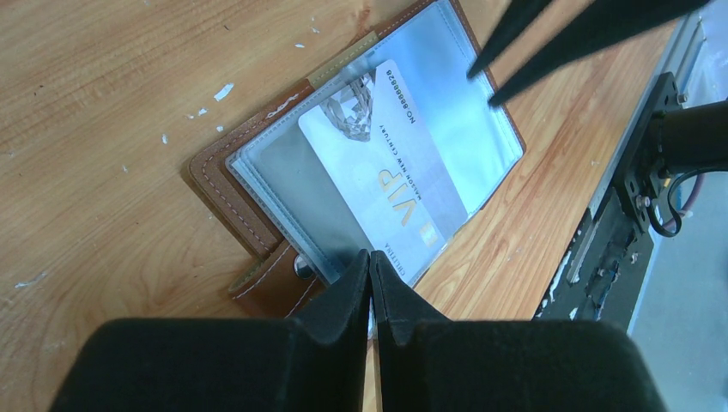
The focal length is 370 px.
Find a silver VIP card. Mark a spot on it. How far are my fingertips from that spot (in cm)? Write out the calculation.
Where the fingertips would meet: at (368, 256), depth ≈ 14.9 cm
Silver VIP card: at (365, 128), depth ≈ 15.1 cm
Forward = object depth - fingertip depth = 15.1 - 14.9 = 0.2 cm
Right of the fingertips ≈ -0.1 cm
Down from the fingertips ≈ -5.2 cm
Straight-line distance = sqrt(forward^2 + right^2 + down^2) = sqrt(0.2^2 + (-0.1)^2 + (-5.2)^2) = 5.2 cm
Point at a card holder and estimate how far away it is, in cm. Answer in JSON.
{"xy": [271, 292], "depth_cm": 12.8}
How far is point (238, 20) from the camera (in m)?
0.134
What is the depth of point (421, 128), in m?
0.167
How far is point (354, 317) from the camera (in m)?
0.083
